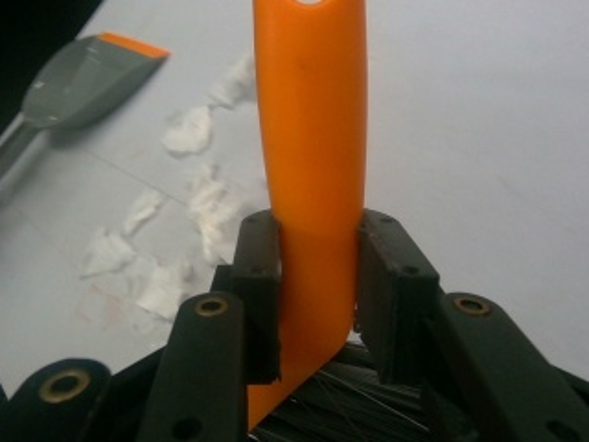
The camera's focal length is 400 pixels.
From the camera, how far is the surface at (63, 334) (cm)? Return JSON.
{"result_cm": 30.1}
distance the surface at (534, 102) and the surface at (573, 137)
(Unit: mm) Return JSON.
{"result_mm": 28}
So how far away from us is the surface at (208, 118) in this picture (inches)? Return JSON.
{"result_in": 12.9}
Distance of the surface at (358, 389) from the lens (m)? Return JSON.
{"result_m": 0.187}
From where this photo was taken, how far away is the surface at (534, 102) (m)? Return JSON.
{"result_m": 0.211}
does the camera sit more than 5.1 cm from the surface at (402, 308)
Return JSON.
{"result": true}
